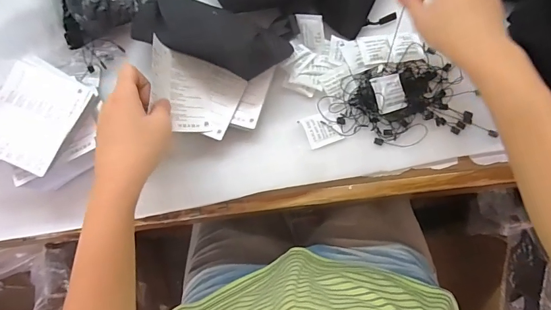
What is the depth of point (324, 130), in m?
0.440
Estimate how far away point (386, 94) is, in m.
0.437
